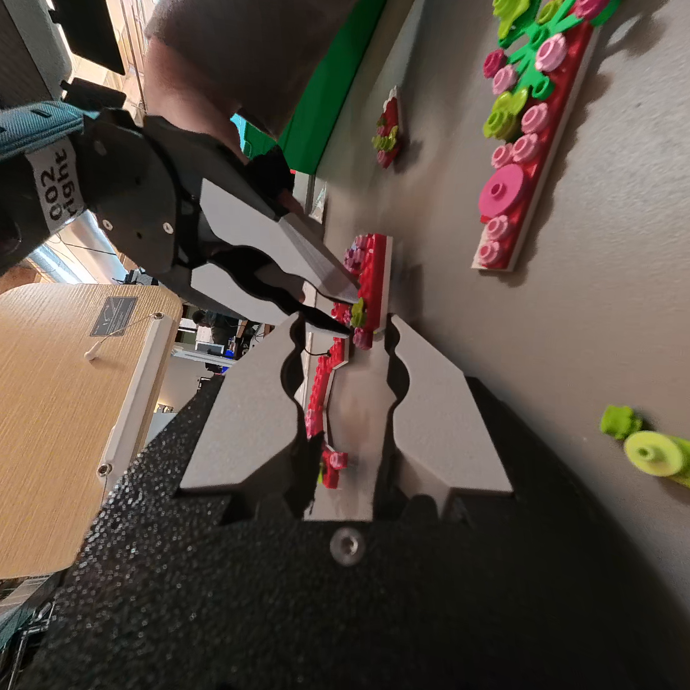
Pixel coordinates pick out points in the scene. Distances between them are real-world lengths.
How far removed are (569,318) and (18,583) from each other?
6.22 metres

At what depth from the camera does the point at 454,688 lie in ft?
0.12

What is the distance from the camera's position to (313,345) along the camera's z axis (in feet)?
0.97

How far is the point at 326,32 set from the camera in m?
0.18

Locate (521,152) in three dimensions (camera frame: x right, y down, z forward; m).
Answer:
(0.054, -0.059, 0.089)

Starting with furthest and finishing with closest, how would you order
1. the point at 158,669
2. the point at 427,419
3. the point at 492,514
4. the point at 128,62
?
the point at 128,62
the point at 427,419
the point at 492,514
the point at 158,669

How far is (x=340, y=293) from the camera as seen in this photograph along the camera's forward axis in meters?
0.16

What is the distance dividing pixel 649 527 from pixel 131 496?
106mm

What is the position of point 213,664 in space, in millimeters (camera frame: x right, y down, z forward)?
(-17, 42, 38)

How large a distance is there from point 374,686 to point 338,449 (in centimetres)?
16.8

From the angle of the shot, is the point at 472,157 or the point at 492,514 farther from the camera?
the point at 472,157

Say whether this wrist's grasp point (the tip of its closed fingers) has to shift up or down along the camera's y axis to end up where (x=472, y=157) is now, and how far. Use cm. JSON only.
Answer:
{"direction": "up", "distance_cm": 6.5}

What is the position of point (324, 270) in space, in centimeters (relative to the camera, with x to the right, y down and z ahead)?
(-1.1, -3.9, 15.2)

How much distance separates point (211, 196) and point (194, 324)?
5254 millimetres

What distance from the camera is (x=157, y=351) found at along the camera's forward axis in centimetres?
36.1

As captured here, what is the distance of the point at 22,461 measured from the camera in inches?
11.38

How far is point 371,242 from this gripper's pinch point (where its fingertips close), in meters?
0.04

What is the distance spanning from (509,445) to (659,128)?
8.3 cm

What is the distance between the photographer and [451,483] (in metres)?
0.06

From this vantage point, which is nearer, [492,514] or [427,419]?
[492,514]

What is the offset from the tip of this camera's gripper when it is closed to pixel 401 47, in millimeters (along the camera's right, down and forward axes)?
(42, -205, 63)

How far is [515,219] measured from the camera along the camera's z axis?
3.63 inches

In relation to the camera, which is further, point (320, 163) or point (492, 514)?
point (320, 163)

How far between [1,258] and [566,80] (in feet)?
0.68

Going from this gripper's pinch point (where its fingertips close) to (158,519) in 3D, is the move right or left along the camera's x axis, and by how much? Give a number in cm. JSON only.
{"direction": "left", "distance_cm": 3.7}

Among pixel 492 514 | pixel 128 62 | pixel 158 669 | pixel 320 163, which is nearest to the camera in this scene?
pixel 158 669

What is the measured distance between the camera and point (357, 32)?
0.925 feet
